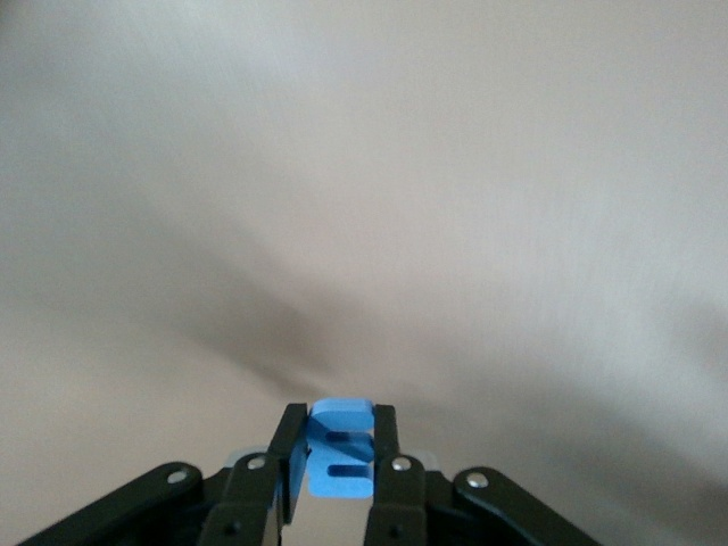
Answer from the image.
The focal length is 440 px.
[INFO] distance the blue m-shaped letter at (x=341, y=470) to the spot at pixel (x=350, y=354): 6.1 cm
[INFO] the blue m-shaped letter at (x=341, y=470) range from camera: 15.5 cm
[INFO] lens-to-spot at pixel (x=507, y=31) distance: 17.7 cm
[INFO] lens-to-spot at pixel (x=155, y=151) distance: 18.7 cm
